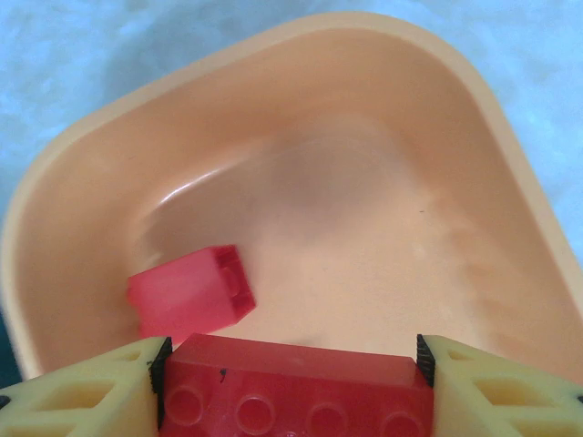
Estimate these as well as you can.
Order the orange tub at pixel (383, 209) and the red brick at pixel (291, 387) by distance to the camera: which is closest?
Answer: the red brick
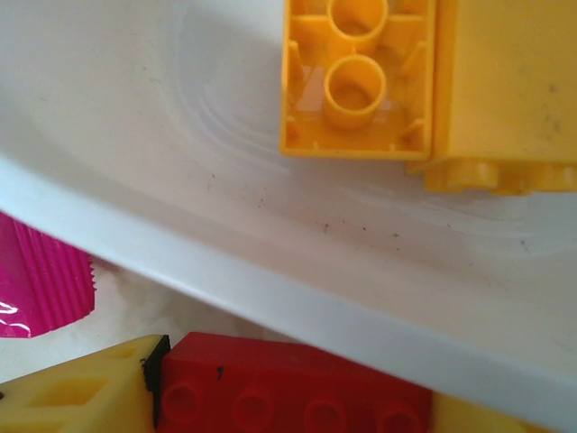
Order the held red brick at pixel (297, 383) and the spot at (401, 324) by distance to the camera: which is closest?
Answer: the spot at (401, 324)
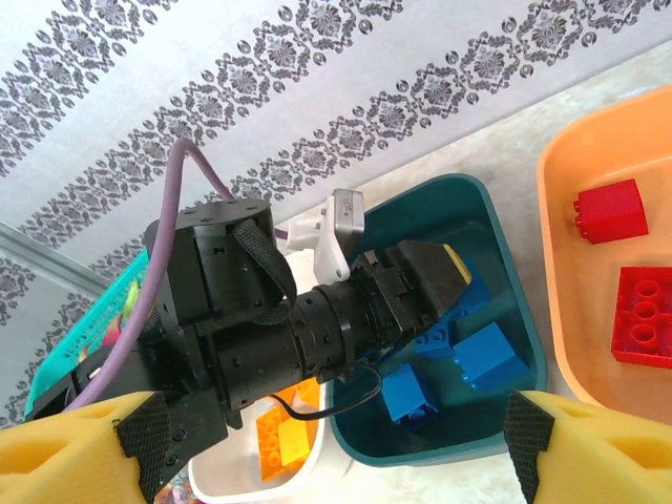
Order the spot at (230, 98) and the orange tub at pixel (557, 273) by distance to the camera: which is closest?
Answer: the orange tub at pixel (557, 273)
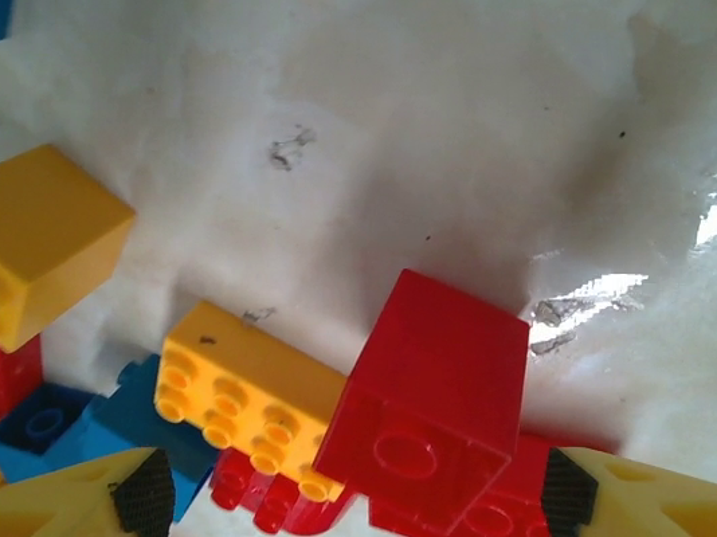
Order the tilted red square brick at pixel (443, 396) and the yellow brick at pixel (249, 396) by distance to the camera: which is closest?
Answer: the tilted red square brick
